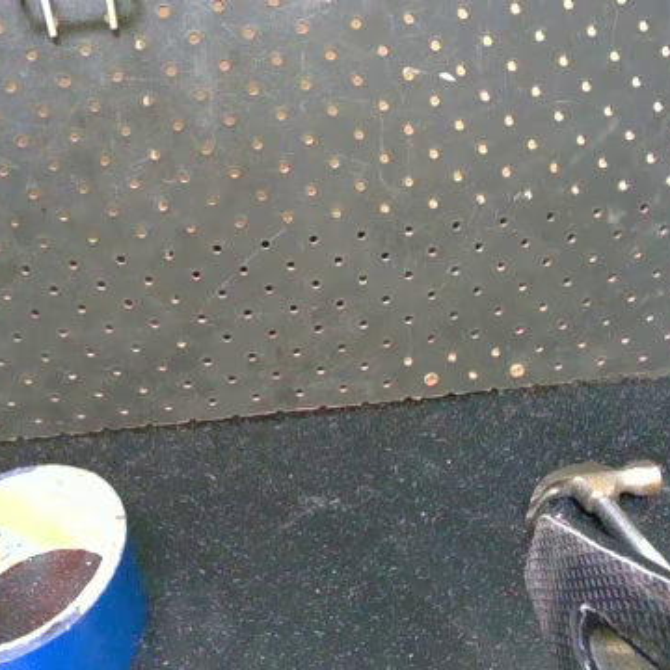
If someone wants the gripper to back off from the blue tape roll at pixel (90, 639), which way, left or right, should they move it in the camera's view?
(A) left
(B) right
B
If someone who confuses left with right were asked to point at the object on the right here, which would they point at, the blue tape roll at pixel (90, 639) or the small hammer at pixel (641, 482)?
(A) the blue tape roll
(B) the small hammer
A
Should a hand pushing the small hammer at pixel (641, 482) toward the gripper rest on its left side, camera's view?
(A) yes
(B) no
B
